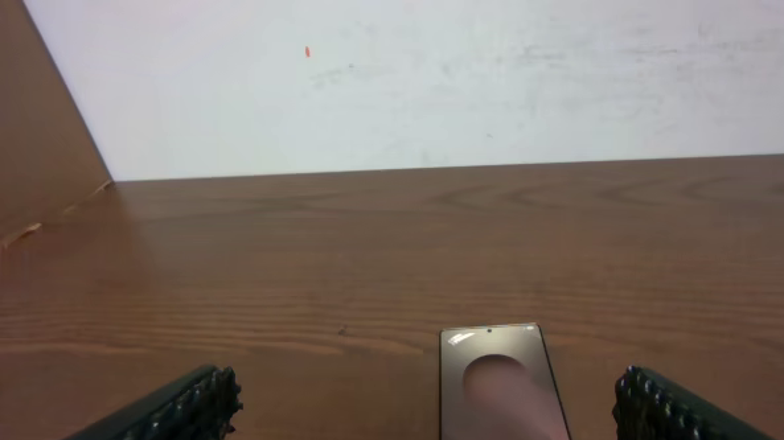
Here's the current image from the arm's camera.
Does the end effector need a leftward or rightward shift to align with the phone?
right

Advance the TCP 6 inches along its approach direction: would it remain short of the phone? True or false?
False.

